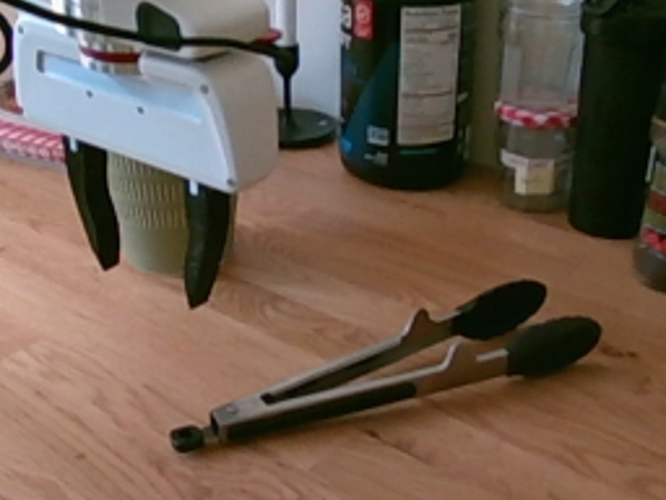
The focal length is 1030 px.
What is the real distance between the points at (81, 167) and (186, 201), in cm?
9.6
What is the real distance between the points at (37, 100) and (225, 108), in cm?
17.3
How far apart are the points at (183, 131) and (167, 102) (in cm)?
2.0
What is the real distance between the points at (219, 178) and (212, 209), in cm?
4.3
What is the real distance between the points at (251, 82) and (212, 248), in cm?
12.3
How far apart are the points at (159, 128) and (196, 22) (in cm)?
8.3
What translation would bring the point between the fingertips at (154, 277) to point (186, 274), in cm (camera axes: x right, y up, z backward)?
2.7, -0.1, 4.0
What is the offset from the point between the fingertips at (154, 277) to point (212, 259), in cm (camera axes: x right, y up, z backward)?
4.4, 0.9, 3.9
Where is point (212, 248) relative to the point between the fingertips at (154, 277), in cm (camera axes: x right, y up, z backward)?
4.5, 1.5, 4.5
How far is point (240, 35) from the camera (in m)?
0.564
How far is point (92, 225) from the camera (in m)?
0.701
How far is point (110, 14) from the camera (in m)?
0.563
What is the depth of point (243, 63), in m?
0.572
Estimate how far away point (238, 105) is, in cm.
56.8
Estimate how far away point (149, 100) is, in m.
0.605
